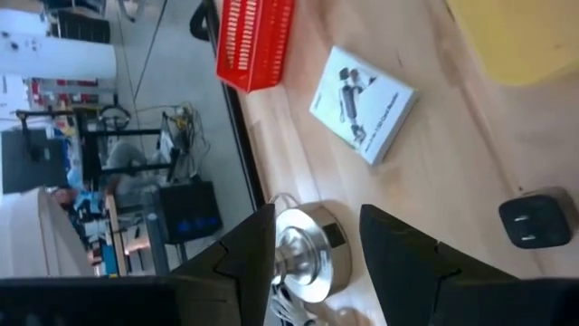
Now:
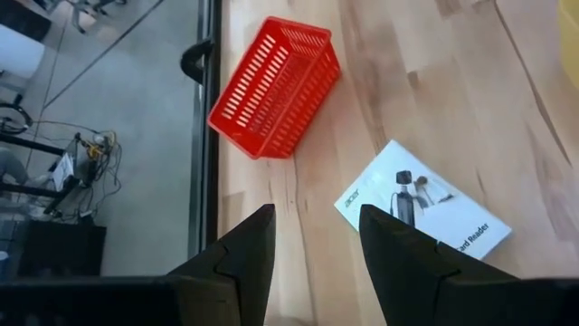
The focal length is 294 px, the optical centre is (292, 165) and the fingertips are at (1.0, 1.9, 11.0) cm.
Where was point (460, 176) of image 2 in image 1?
[385, 59]
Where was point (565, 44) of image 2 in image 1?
out of view
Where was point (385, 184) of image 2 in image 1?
[334, 83]
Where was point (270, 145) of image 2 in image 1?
[256, 78]
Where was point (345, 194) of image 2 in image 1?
[314, 99]
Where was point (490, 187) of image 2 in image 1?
[405, 61]
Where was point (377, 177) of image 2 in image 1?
[329, 79]
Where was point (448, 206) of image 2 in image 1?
[373, 88]
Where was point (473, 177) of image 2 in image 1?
[394, 58]
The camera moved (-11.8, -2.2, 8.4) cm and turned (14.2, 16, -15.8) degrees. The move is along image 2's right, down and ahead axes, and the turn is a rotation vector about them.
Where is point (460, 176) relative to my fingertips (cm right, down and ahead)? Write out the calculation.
Match in image 1: (385, 59)
Lens distortion: small
With the camera's turn undone = (385, 59) rotated by (-14.2, -16, 15.8) degrees = (311, 154)
Disparity in x = 311 − 460 = -149 px
Pixels from centre = 311 − 292 = 19 px
Depth = (focal length × move right − pixels from centre × move ahead) / disparity = (294 × (-11.8) − 19 × 8.4) / (-149) = (-3469.2 − 159.6) / (-149) = -3628.8 / (-149) = 24.4 cm
Right of the camera ≈ 14.1 cm
Down from the camera ≈ 0.9 cm
From the fingertips = (right, down, depth) − fingertips = (14.1, 0.9, 24.4) − (1.0, 1.9, 11.0) = (13.1, -1.0, 13.4) cm
If I closed now, would that point be between the fingertips? no
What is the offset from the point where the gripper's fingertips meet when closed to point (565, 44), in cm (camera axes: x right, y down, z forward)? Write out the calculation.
Match in image 1: out of view, so can't triangulate
Depth by eye ≈ 20.6 cm
Right of the camera ≈ 19.4 cm
Down from the camera ≈ -8.6 cm
From the fingertips = (right, down, depth) − fingertips = (19.4, -8.6, 20.6) − (1.0, 1.9, 11.0) = (18.4, -10.5, 9.6) cm
If I closed now, would that point be between the fingertips? no
